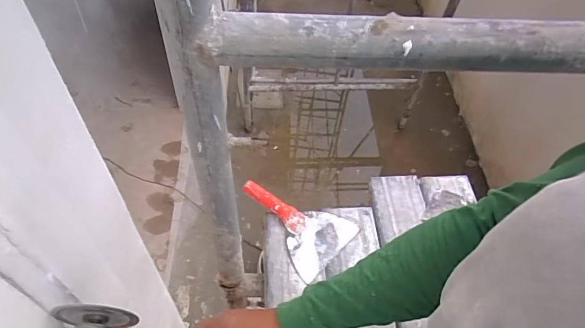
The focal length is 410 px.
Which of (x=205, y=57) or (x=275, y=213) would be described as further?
(x=275, y=213)

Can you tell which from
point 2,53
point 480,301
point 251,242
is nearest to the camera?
point 480,301

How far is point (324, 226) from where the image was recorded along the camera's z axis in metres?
0.741

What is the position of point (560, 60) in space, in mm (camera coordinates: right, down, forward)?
(217, -84, 329)

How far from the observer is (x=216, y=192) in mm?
466

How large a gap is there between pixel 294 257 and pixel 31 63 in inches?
20.46

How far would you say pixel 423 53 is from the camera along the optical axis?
12.76 inches

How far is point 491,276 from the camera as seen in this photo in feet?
0.753

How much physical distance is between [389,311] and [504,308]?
0.772 feet

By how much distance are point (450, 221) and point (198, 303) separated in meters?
2.250

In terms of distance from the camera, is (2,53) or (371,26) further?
(2,53)

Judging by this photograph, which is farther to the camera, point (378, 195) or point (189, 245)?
point (189, 245)

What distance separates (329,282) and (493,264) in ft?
0.851

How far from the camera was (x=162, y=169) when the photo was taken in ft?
9.198

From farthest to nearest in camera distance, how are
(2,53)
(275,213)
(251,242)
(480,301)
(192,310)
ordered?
1. (251,242)
2. (192,310)
3. (275,213)
4. (2,53)
5. (480,301)

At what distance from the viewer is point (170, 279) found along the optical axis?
7.817 feet

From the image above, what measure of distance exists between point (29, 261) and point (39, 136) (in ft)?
1.042

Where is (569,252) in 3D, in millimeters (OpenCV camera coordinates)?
(127, 41, 186)

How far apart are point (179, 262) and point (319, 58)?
233.0 centimetres

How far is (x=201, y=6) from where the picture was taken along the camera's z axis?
29.6 cm

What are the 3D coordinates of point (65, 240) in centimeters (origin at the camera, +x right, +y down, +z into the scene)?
(-29.1, 9.8, 52.2)

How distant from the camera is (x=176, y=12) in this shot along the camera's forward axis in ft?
0.952

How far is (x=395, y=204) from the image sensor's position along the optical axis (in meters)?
0.786
